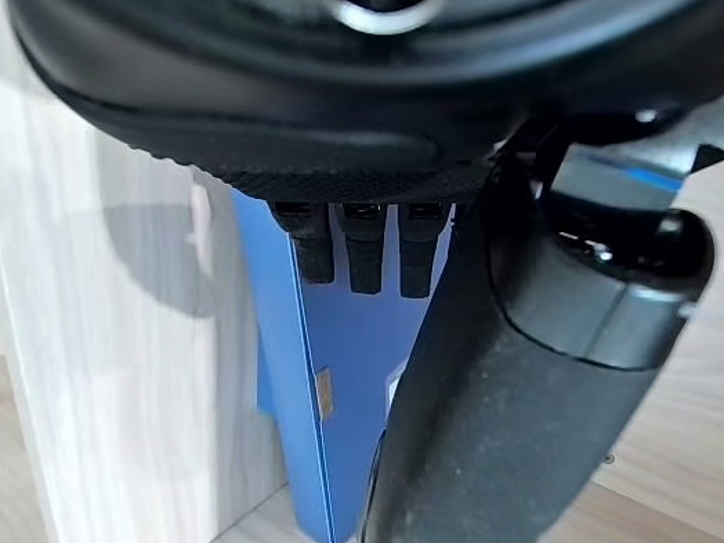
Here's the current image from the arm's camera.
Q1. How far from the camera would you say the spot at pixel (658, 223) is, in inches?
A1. 2.4 in

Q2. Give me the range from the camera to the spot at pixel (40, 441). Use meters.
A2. 0.199 m

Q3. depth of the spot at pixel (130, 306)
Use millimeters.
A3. 219 mm

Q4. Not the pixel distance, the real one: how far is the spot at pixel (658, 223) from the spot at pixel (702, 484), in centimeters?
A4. 40.5 cm

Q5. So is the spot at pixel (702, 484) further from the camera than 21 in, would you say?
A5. No

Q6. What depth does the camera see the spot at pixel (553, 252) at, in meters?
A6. 0.058 m

